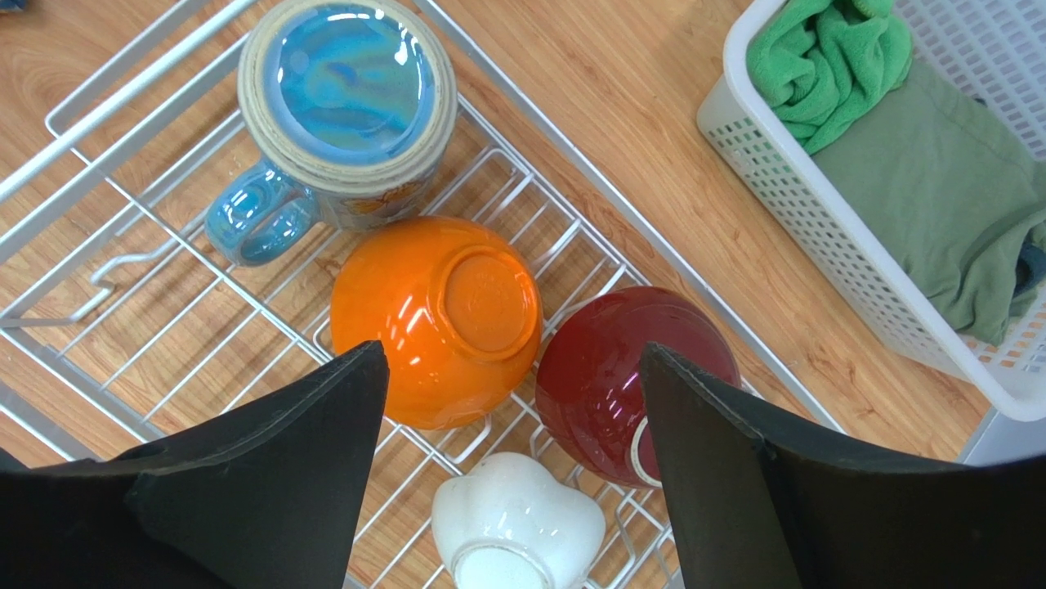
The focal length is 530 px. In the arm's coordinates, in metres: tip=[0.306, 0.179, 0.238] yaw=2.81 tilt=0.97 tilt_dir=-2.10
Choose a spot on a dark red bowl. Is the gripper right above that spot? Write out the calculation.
Dark red bowl: at (614, 375)
Spot straight below the gripper: (461, 343)
Error right in the image ≈ 0.079 m
Error up in the image ≈ -0.017 m
Image right, in the arm's axes = (cos(yaw), sin(yaw)) = (cos(2.81), sin(2.81)) = (-0.946, 0.326)
Image up, in the arm's axes = (-sin(yaw), cos(yaw)) = (-0.326, -0.946)
Move = error right × image right + error up × image up = 0.079 × (-0.946, 0.326) + (-0.017) × (-0.326, -0.946) = (-0.069, 0.042) m
Target = tip + move = (0.306, 0.179) + (-0.069, 0.042) = (0.237, 0.221) m
Length of the move = √((-0.069)² + 0.042²) = 0.081 m
Lined up (within 0.02 m)? 0.081 ≥ 0.02, so no
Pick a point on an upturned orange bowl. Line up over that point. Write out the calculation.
Upturned orange bowl: at (431, 314)
Spot straight below the gripper: (461, 343)
Error right in the image ≈ -0.013 m
Error up in the image ≈ 0.013 m
Image right, in the arm's axes = (cos(yaw), sin(yaw)) = (cos(2.81), sin(2.81)) = (-0.946, 0.326)
Image up, in the arm's axes = (-sin(yaw), cos(yaw)) = (-0.326, -0.946)
Move = error right × image right + error up × image up = -0.013 × (-0.946, 0.326) + 0.013 × (-0.326, -0.946) = (0.008, -0.017) m
Target = tip + move = (0.306, 0.179) + (0.008, -0.017) = (0.314, 0.162) m
Length of the move = √(0.008² + (-0.017)²) = 0.019 m
Lined up before the move (within 0.02 m)? 0.019 < 0.02, so yes
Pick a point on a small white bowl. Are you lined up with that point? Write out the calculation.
Small white bowl: at (516, 522)
Spot straight below the gripper: (461, 343)
Error right in the image ≈ 0.032 m
Error up in the image ≈ -0.090 m
Image right, in the arm's axes = (cos(yaw), sin(yaw)) = (cos(2.81), sin(2.81)) = (-0.946, 0.326)
Image up, in the arm's axes = (-sin(yaw), cos(yaw)) = (-0.326, -0.946)
Move = error right × image right + error up × image up = 0.032 × (-0.946, 0.326) + (-0.090) × (-0.326, -0.946) = (-0.001, 0.096) m
Target = tip + move = (0.306, 0.179) + (-0.001, 0.096) = (0.305, 0.275) m
Length of the move = √((-0.001)² + 0.096²) = 0.096 m
Lined up (within 0.02 m)? 0.096 ≥ 0.02, so no
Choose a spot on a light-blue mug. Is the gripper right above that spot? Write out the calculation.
Light-blue mug: at (337, 98)
Spot straight below the gripper: (461, 343)
Error right in the image ≈ -0.052 m
Error up in the image ≈ 0.096 m
Image right, in the arm's axes = (cos(yaw), sin(yaw)) = (cos(2.81), sin(2.81)) = (-0.946, 0.326)
Image up, in the arm's axes = (-sin(yaw), cos(yaw)) = (-0.326, -0.946)
Move = error right × image right + error up × image up = -0.052 × (-0.946, 0.326) + 0.096 × (-0.326, -0.946) = (0.018, -0.108) m
Target = tip + move = (0.306, 0.179) + (0.018, -0.108) = (0.324, 0.071) m
Length of the move = √(0.018² + (-0.108)²) = 0.109 m
Lined up (within 0.02 m)? 0.109 ≥ 0.02, so no
